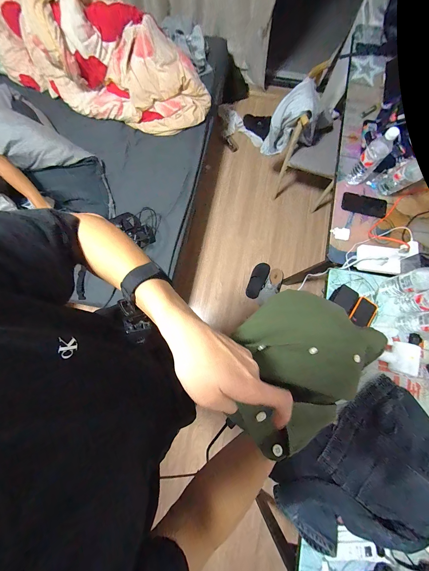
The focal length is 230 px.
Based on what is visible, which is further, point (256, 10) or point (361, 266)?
point (256, 10)

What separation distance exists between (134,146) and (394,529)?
5.927 ft

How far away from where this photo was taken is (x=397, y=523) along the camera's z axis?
585mm

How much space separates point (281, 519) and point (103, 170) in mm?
1986

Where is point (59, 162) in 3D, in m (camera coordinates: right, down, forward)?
(-0.755, -0.598, 1.130)

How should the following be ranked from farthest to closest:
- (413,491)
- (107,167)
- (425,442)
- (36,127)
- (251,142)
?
(251,142) → (107,167) → (36,127) → (425,442) → (413,491)

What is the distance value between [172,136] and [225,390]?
4.724 ft

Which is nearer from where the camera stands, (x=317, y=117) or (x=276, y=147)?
(x=317, y=117)

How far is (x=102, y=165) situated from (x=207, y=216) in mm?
748

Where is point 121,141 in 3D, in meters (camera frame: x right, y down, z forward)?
(-0.522, -0.809, 1.305)

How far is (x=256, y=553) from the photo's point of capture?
125.8 cm

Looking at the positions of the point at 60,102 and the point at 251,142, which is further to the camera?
the point at 251,142

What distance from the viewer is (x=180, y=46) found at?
123.2cm

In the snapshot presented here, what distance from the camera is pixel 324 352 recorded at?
35.3 cm

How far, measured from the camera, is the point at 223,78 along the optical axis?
1337 mm

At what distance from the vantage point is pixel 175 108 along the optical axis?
1232 mm

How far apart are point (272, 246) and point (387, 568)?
138.9cm

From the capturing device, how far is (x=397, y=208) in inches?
34.88

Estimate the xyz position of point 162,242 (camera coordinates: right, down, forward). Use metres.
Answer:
(-0.272, -0.230, 1.226)

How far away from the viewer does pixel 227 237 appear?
165.5 cm

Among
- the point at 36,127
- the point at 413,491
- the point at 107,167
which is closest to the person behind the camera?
the point at 413,491

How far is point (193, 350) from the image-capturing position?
0.243 m

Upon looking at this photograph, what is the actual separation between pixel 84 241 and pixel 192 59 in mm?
1548
